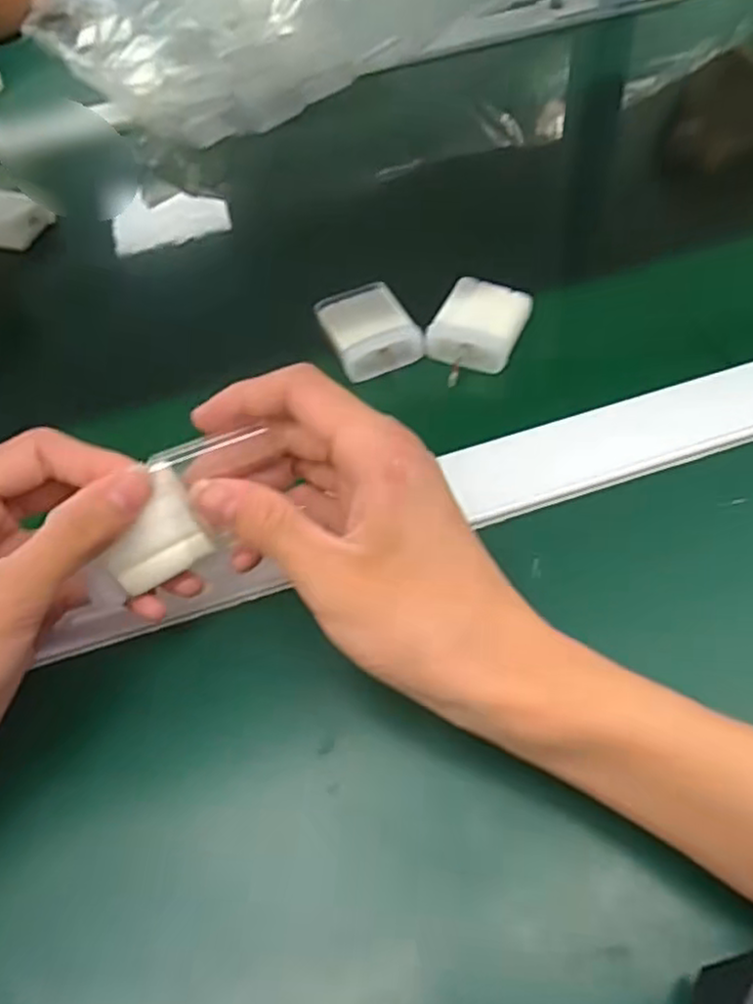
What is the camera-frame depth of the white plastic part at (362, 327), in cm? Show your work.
Opposite edges: (352, 291), (392, 372)
Actual size across the line of sight: about 4.8 cm
Apparent size = sqrt((392 - 352)^2 + (372 - 291)^2) = 90 px
Focal length: about 710 px
Depth = focal length * actual size / apparent size = 710 * 4.8 / 90 = 37.9 cm
